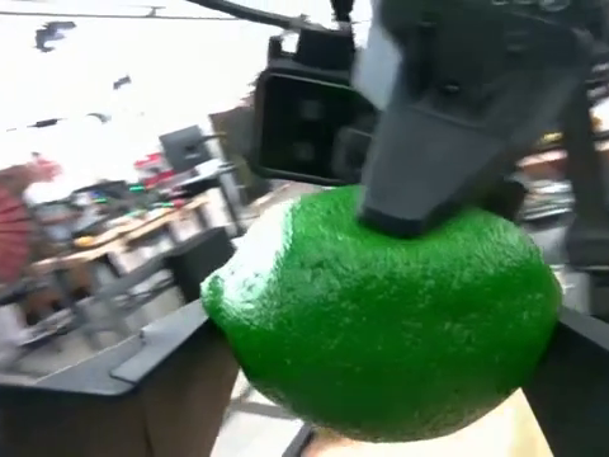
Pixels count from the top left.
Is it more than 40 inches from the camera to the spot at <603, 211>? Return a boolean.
False

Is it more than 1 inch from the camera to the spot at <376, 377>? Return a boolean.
True

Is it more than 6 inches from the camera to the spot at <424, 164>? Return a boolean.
False

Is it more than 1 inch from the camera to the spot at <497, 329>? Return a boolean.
True

